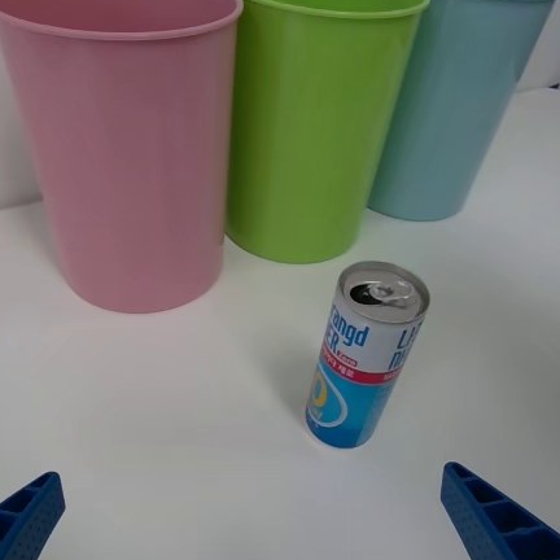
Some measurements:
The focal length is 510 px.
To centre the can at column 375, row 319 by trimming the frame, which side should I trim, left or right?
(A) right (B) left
(B) left
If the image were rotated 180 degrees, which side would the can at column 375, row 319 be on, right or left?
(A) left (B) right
(A) left
